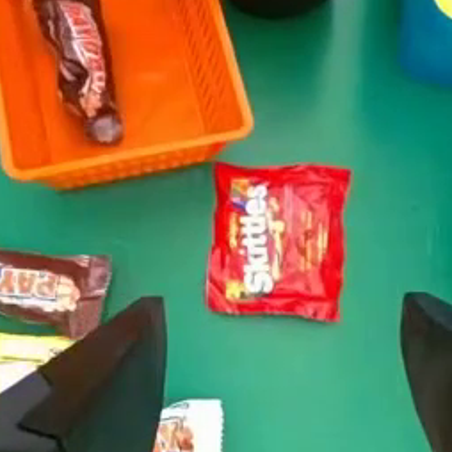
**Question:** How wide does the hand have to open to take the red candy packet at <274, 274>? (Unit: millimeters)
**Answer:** Somewhere near 68 mm.

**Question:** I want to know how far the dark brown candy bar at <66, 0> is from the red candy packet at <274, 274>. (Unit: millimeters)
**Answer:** Best guess: 182 mm.

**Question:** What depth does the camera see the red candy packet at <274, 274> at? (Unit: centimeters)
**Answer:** It's 29.6 cm away.

